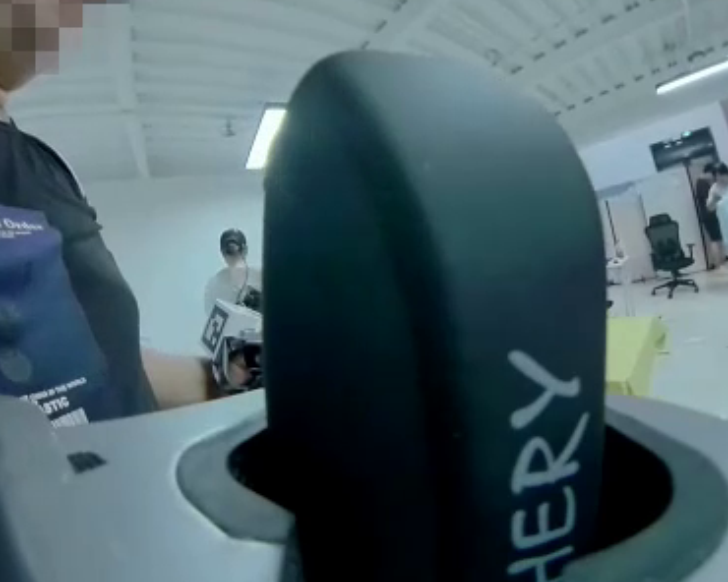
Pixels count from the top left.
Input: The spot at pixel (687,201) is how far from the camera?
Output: 2.724 metres
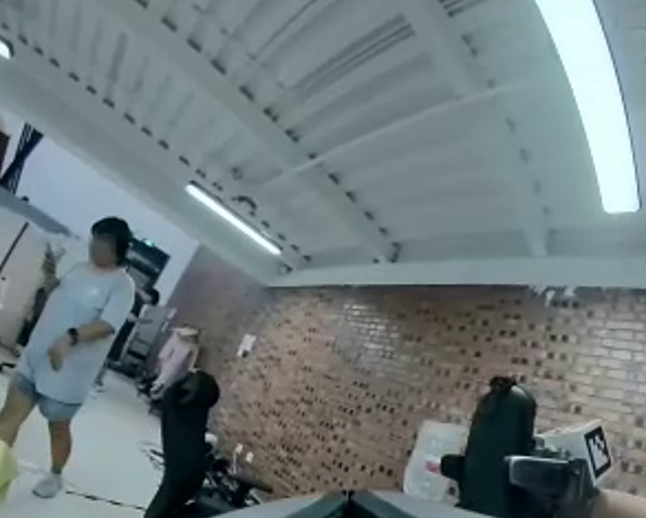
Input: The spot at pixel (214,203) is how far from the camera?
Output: 3.310 metres
